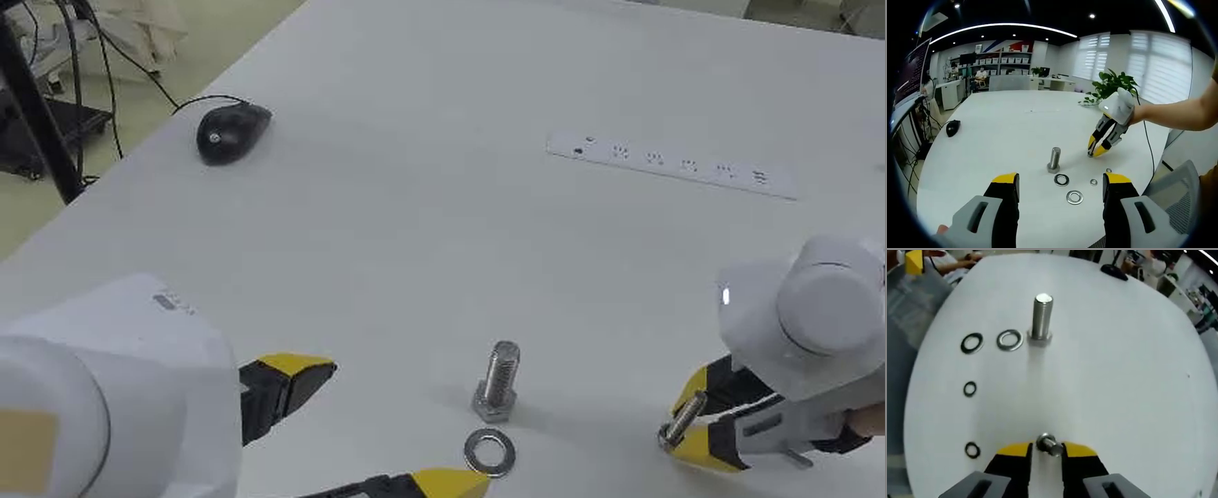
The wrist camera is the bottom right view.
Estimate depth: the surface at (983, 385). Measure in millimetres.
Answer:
Somewhere near 142 millimetres.
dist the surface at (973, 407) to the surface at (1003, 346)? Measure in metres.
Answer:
Looks like 0.086 metres.
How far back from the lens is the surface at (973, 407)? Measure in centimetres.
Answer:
Depth: 13.0 centimetres.
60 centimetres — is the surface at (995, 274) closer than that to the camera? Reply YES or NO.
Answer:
YES
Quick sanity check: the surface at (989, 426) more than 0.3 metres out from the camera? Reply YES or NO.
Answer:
NO
